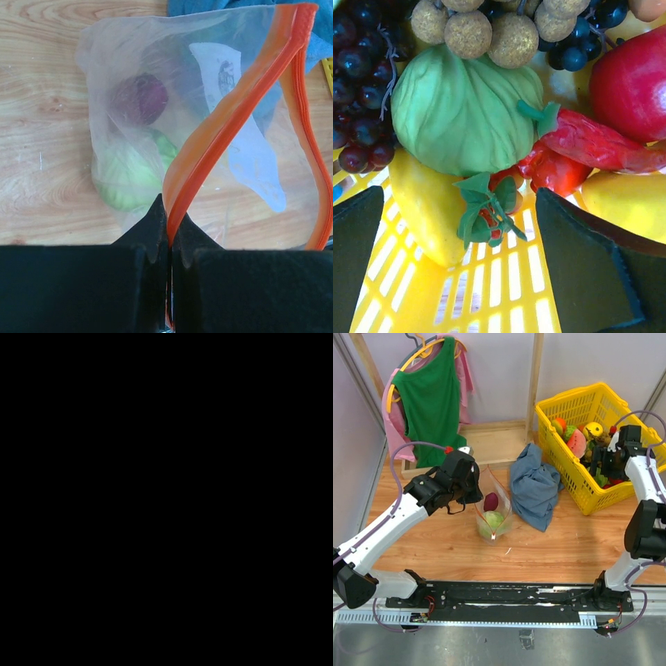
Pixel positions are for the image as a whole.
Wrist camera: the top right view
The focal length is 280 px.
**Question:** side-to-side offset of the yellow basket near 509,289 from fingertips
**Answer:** Maybe 33 millimeters to the right.

